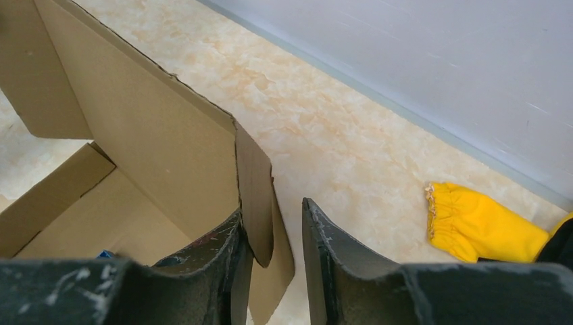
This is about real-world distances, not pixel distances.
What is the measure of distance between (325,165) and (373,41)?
0.194m

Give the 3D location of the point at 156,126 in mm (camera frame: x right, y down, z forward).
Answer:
(-99, -29, 222)

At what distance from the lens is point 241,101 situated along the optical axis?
460mm

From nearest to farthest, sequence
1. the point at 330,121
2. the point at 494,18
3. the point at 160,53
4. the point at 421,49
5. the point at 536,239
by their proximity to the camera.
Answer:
the point at 494,18
the point at 536,239
the point at 421,49
the point at 330,121
the point at 160,53

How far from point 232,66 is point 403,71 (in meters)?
0.274

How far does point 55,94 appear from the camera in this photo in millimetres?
296

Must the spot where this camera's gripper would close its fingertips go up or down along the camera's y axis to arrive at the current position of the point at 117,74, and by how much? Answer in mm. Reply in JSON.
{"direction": "up", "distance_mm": 87}

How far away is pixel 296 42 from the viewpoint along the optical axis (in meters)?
0.521

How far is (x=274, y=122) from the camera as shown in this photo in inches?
17.38

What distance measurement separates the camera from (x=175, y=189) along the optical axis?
0.279 metres

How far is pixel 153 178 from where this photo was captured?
1.010 ft

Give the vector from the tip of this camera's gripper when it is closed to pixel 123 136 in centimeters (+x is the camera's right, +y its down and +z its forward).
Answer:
(-15.7, -4.8, 13.7)

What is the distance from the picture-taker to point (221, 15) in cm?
54.9

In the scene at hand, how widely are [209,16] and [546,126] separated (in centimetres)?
55.3

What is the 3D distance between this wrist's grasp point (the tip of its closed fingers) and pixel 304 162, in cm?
26.5

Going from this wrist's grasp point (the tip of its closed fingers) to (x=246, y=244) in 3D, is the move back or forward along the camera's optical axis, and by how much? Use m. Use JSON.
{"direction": "back", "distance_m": 0.045}

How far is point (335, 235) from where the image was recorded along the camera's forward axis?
0.097 meters

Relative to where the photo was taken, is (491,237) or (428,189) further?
(428,189)

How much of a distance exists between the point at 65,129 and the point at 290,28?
37.3 cm

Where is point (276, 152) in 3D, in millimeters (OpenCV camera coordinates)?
(-15, -18, 419)

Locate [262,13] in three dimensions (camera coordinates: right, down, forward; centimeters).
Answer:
(-4.4, -27.3, 52.7)

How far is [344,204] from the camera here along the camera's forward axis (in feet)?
1.256

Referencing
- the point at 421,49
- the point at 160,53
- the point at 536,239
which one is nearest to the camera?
the point at 536,239

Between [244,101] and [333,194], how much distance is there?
0.661 ft

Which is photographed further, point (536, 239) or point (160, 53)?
point (160, 53)

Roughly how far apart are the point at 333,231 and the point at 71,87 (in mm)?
327
